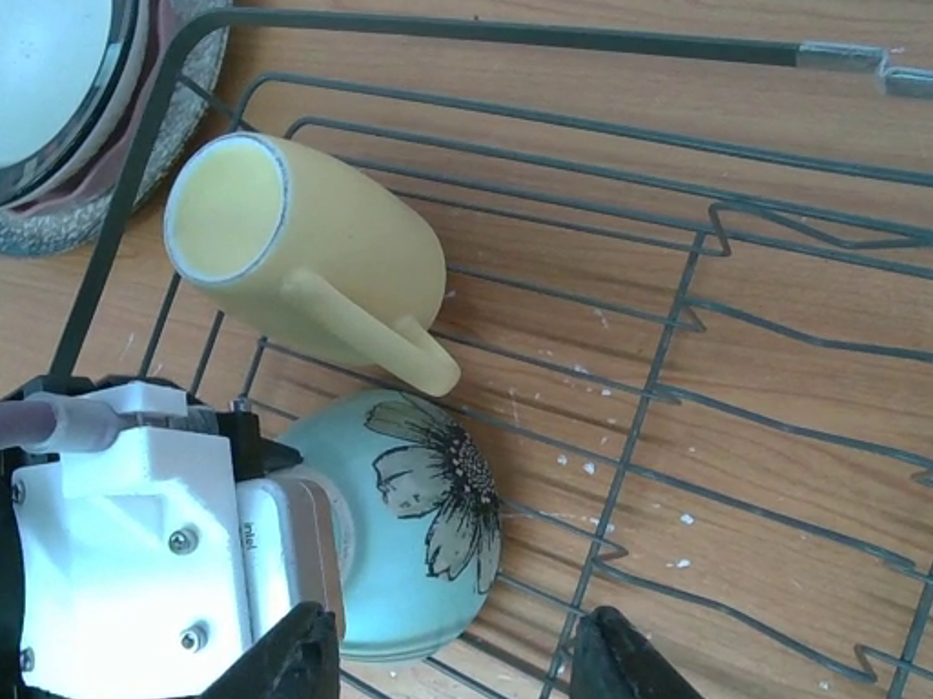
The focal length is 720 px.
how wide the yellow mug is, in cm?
7.1 centimeters
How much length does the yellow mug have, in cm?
10.9 centimeters
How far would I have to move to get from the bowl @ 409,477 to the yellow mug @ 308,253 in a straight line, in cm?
9.0 centimeters
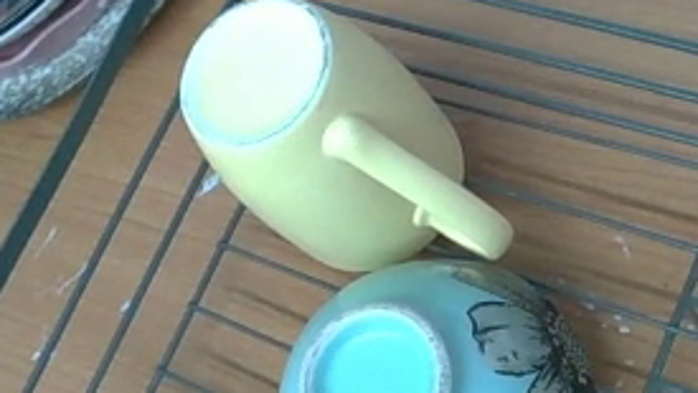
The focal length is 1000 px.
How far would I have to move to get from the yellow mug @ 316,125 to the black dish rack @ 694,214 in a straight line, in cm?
15.9 centimeters
